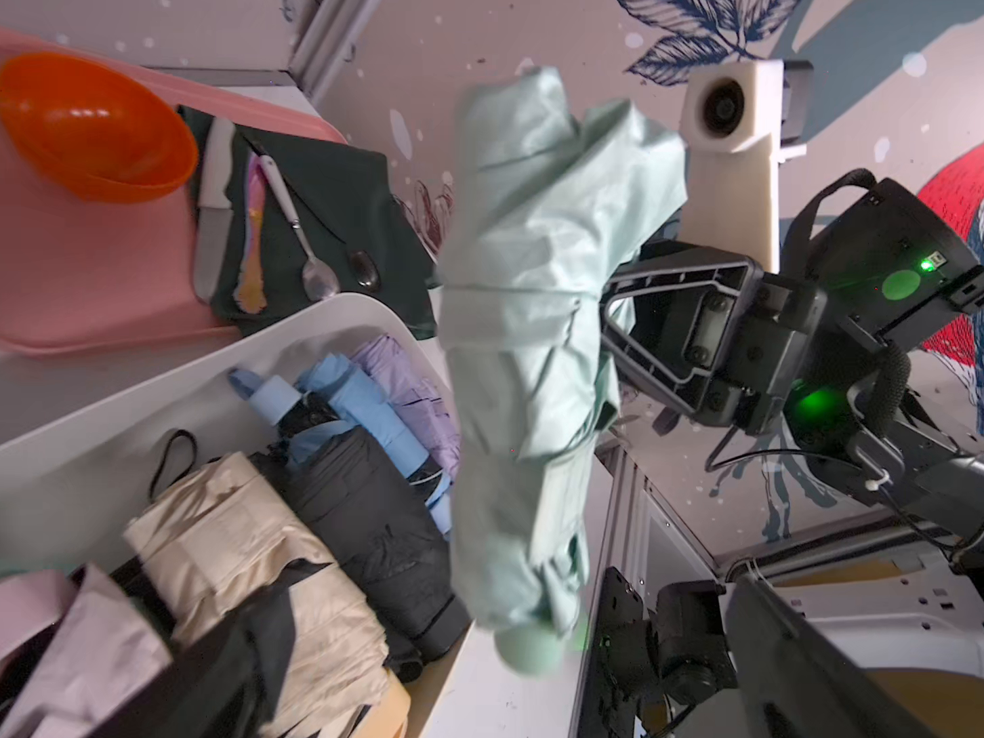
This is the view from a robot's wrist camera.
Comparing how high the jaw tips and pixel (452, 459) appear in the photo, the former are lower.
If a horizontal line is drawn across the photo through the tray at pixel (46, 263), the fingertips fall below it.
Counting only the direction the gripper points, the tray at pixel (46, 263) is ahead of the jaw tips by 24 centimetres.
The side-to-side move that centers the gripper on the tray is 32 centimetres to the left.
